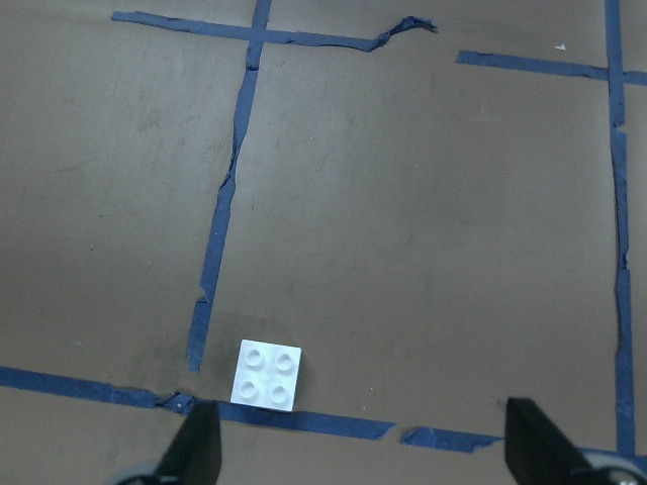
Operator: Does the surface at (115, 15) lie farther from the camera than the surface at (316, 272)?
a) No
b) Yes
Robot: b) Yes
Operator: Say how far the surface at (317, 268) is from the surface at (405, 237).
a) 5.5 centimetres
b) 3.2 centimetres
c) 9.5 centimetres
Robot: a) 5.5 centimetres
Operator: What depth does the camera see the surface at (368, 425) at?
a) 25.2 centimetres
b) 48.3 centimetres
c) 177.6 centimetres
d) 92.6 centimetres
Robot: a) 25.2 centimetres
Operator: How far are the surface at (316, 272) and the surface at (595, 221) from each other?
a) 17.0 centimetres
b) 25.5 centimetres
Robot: a) 17.0 centimetres
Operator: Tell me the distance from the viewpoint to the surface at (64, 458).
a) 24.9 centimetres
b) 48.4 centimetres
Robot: a) 24.9 centimetres
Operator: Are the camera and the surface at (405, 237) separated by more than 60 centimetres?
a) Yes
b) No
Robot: b) No
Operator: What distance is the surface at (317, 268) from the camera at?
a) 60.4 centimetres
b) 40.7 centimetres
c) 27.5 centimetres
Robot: c) 27.5 centimetres
